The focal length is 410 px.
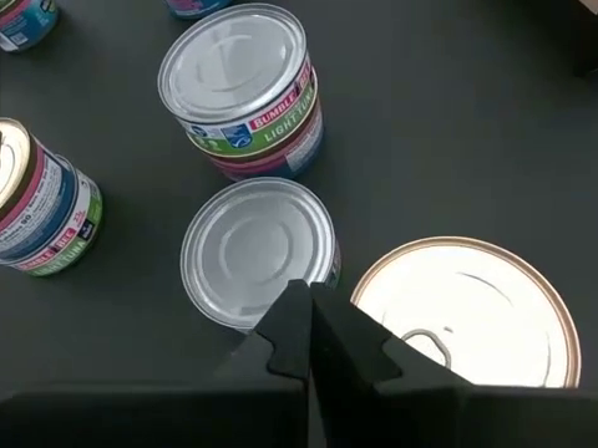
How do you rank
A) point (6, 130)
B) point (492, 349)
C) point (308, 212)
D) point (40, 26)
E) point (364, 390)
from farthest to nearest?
point (40, 26)
point (6, 130)
point (308, 212)
point (492, 349)
point (364, 390)

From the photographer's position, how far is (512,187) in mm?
232

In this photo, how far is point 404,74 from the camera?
11.09 inches

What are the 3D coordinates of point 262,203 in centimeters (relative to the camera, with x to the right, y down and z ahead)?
(-2.1, -1.1, 22.2)

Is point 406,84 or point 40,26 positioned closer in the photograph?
point 406,84

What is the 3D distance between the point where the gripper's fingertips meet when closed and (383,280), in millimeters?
78

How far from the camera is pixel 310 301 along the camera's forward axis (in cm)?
9.0

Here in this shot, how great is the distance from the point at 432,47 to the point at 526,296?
7.56 inches

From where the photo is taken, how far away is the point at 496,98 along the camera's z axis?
25.8 cm

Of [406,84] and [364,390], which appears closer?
[364,390]

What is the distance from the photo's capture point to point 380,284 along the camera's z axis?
18.0cm

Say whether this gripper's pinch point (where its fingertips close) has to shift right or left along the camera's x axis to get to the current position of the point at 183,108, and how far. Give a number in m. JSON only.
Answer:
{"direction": "left", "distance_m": 0.063}

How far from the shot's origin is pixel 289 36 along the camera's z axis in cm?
21.3

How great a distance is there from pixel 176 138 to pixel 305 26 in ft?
0.447

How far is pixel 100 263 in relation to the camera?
0.894ft

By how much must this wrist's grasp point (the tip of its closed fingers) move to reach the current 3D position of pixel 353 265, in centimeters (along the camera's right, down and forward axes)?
(2.8, 0.4, 12.3)

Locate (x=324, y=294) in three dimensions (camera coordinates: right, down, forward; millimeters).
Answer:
(6, 16, 95)

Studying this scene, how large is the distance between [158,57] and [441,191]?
268 millimetres

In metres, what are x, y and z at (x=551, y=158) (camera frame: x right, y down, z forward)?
(0.139, -0.036, 0.234)

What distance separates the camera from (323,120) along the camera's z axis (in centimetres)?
28.0

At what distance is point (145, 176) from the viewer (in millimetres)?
296

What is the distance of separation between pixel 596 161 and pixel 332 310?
0.215 meters

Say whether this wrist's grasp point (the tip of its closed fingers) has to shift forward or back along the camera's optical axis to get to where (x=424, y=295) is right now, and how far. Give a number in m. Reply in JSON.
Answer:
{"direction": "forward", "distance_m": 0.066}

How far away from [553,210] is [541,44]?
11.8cm

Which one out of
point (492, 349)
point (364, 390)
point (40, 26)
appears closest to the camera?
point (364, 390)

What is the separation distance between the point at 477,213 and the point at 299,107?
0.114m

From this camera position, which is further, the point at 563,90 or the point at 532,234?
the point at 563,90
